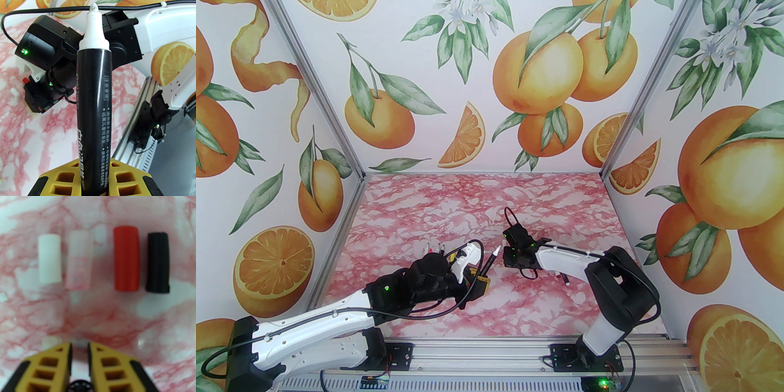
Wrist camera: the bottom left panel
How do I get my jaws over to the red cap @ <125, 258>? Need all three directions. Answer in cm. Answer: right by 2.3 / up by 6.4 / forward by 1.3
